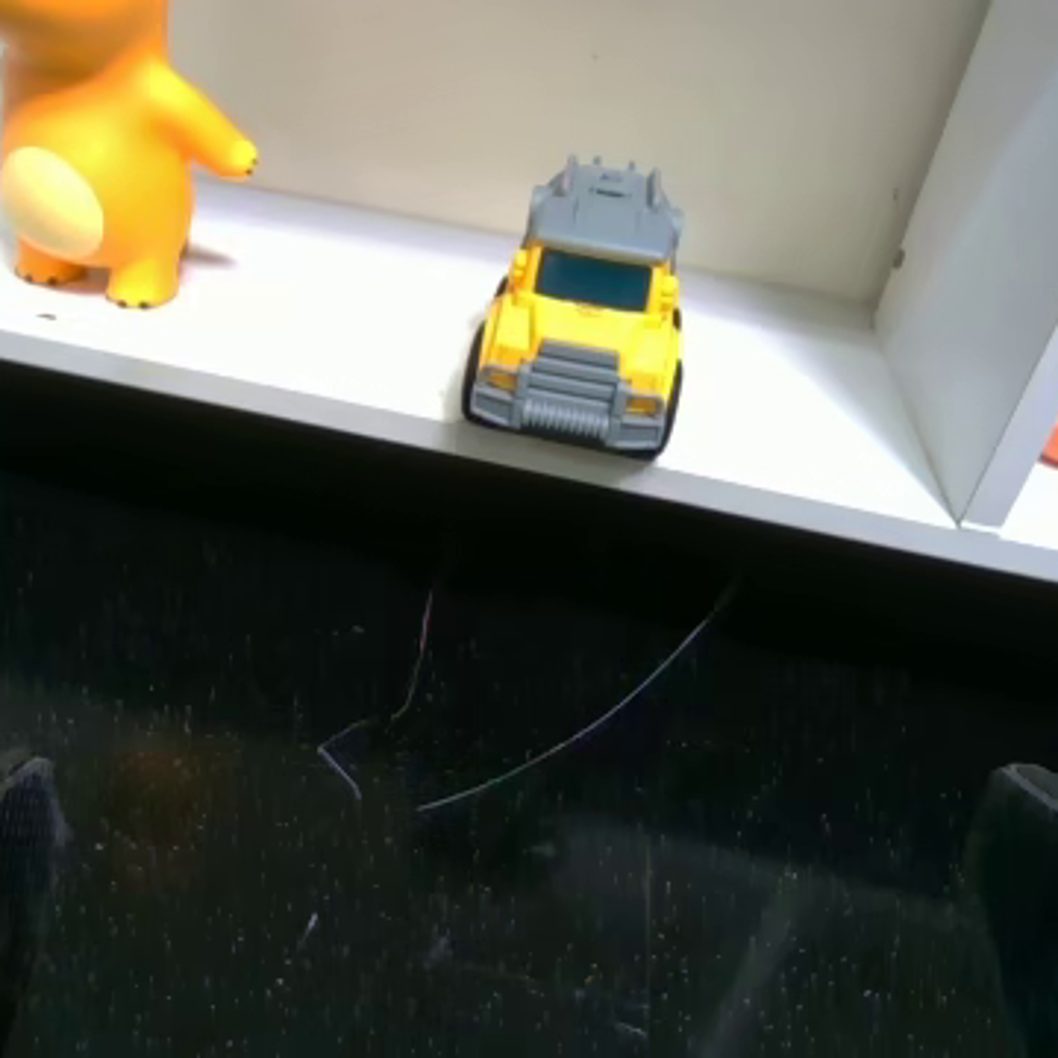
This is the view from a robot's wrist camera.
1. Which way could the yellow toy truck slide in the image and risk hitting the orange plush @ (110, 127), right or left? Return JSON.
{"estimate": "left"}
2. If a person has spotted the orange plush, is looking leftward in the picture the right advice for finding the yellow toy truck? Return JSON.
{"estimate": "no"}
